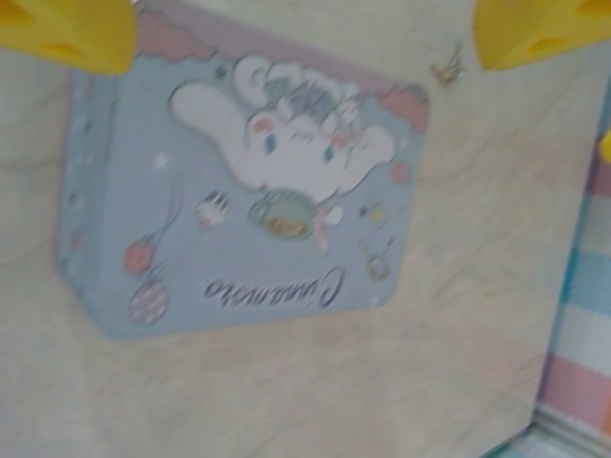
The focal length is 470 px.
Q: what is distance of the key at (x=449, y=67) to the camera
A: 39.2 centimeters
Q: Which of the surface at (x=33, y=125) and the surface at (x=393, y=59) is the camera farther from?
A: the surface at (x=393, y=59)
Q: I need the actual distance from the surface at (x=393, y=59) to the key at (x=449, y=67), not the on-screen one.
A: 7.2 centimeters
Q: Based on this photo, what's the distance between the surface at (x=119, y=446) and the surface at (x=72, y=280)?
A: 12.7 centimeters
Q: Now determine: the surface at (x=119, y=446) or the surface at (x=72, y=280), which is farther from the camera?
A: the surface at (x=119, y=446)
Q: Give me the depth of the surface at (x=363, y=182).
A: 24.8 centimeters
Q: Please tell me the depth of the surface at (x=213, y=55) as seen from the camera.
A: 18.1 centimeters
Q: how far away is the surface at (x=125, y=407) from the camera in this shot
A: 27.2 centimeters
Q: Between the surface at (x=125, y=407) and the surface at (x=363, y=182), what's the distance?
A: 18.6 centimeters
